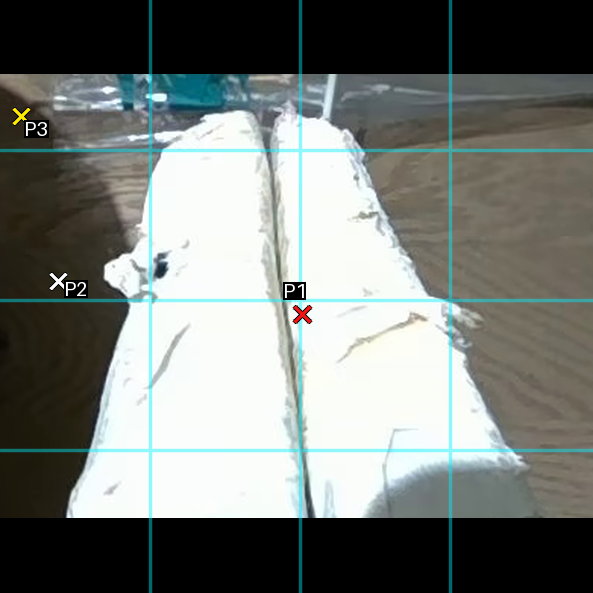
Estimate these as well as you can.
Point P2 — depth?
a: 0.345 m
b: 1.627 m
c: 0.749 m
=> c
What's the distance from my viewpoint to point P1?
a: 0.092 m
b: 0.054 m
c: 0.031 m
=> a
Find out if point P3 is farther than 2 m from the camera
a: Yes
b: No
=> b
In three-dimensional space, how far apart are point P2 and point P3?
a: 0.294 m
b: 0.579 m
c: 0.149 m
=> c
